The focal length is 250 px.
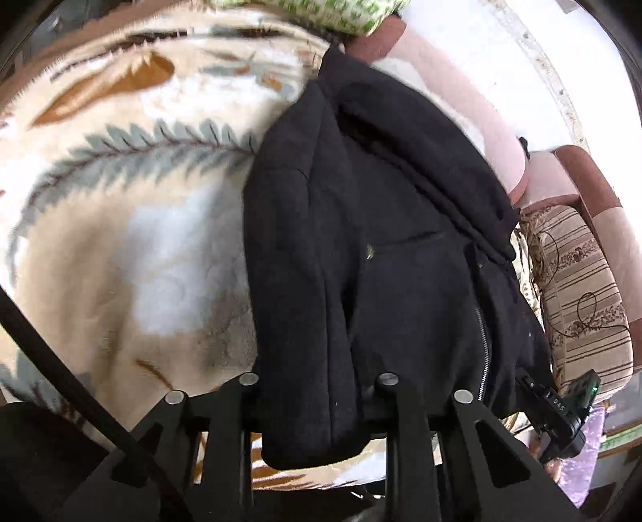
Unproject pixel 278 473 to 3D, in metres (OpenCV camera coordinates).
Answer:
(-0.030, 0.147, 0.130)

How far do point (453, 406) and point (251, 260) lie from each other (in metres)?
0.10

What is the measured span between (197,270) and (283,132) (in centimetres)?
10.4

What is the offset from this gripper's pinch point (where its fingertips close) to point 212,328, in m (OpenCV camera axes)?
(-0.063, 0.000, 0.002)

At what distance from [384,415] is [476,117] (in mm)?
775

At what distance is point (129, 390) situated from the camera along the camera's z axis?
0.311 ft

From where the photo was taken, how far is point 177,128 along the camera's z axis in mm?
153

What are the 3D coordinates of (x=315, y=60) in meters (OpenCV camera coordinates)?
(-0.007, -0.394, 0.344)

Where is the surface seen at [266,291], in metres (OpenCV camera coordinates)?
(-0.021, 0.009, 0.097)

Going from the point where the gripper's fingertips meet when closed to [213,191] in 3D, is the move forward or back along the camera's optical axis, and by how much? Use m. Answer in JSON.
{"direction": "forward", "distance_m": 0.028}

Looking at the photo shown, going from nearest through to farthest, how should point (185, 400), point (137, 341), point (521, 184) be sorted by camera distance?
point (185, 400), point (137, 341), point (521, 184)

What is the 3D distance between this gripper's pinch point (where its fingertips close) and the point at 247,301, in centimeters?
5.0

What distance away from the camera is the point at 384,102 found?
219mm

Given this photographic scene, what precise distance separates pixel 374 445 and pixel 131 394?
0.636ft

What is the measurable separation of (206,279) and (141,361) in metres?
0.07

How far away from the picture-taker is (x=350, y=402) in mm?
76

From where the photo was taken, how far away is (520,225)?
69.1 cm

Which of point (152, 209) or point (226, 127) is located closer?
point (152, 209)

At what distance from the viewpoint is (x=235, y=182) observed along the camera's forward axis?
172 millimetres

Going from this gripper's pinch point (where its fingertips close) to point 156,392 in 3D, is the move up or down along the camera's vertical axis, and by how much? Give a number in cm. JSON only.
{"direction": "down", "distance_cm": 3.5}

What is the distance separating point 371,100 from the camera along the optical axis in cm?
21.5

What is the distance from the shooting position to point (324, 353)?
8.5 centimetres

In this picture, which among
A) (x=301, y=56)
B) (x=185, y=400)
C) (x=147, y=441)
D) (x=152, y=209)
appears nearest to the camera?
(x=147, y=441)

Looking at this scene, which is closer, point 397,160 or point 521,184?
point 397,160

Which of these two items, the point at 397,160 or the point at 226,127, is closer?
the point at 226,127

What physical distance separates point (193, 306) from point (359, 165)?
191 millimetres

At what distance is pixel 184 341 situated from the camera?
12.2 centimetres
